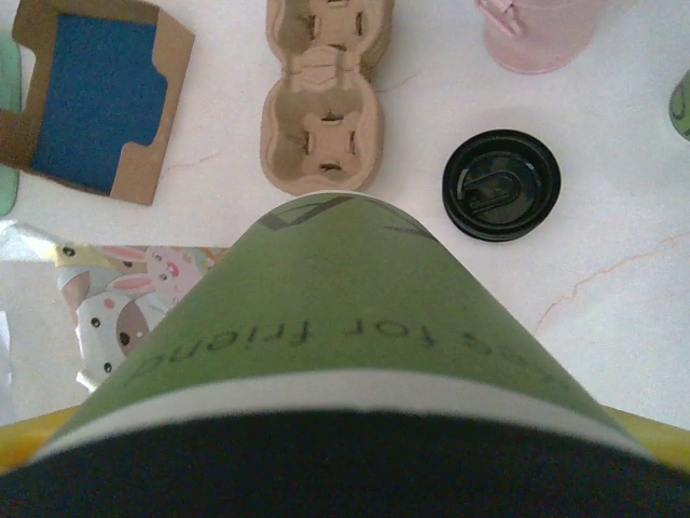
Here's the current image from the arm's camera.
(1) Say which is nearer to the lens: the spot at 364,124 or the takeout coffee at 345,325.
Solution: the takeout coffee at 345,325
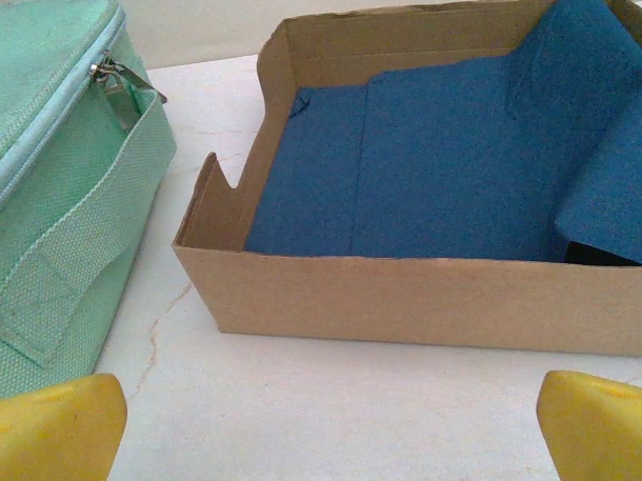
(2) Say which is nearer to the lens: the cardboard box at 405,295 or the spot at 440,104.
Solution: the cardboard box at 405,295
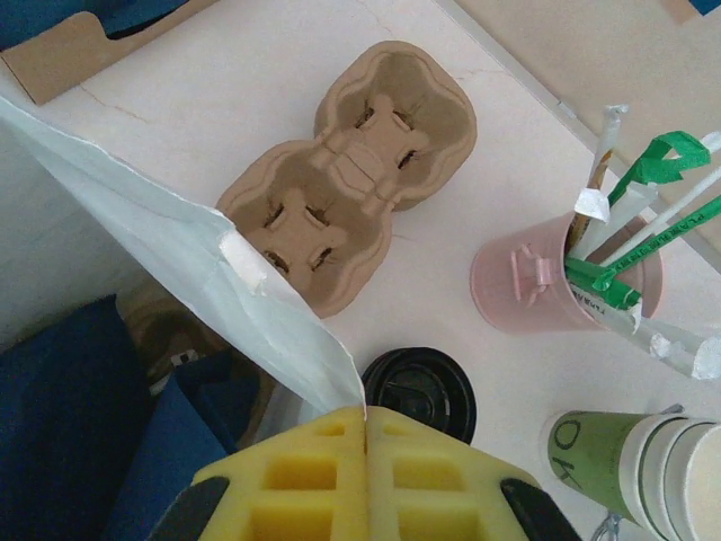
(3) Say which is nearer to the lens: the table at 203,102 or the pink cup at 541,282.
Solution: the pink cup
